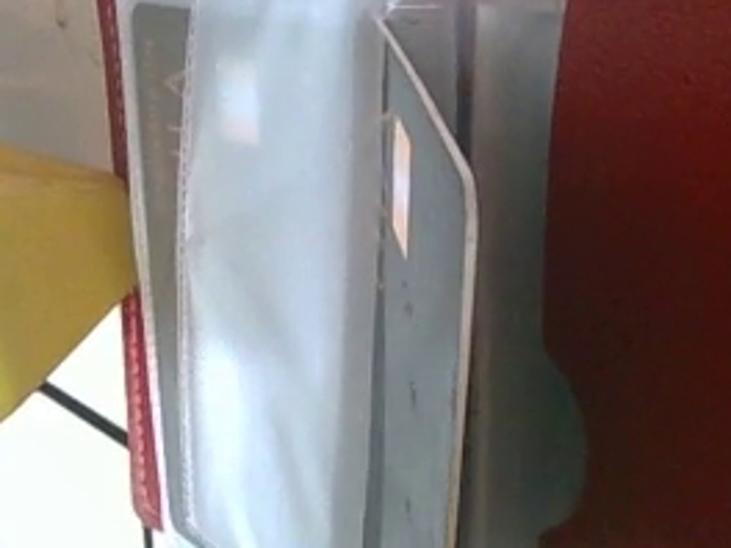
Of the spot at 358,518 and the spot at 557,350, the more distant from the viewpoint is the spot at 358,518.
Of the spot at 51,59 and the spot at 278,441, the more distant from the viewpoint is the spot at 51,59.
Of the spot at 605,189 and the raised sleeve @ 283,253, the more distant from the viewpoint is the raised sleeve @ 283,253.
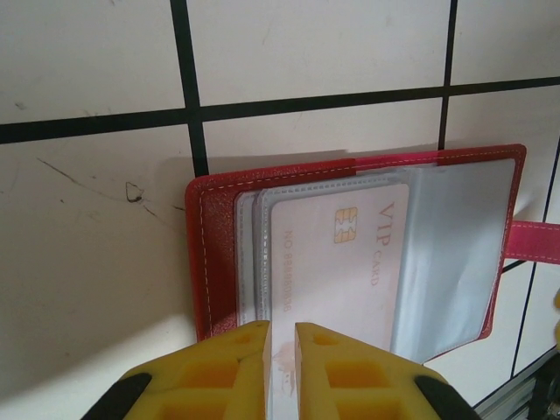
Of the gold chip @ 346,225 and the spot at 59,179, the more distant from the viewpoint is the gold chip @ 346,225.
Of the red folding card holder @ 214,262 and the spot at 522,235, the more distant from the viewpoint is the spot at 522,235.
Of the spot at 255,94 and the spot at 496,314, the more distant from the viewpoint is the spot at 496,314.
